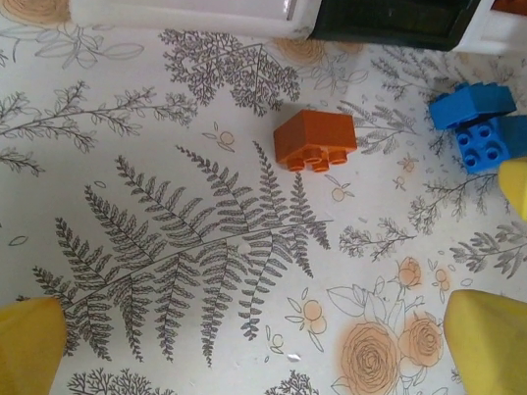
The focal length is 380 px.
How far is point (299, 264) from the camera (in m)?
0.201
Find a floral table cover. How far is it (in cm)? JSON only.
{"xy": [107, 178], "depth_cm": 17.3}
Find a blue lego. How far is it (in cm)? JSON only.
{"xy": [495, 141], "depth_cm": 25.3}
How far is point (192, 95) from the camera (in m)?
0.202
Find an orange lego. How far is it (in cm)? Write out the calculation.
Location: (318, 139)
Endpoints: (275, 141), (355, 141)
Span in pixels = 355 - 275 = 80 px
True span ~ 4.3 cm
Depth = focal length * true span / span in pixels = 380 * 4.3 / 80 = 20.4 cm
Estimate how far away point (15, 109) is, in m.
0.165
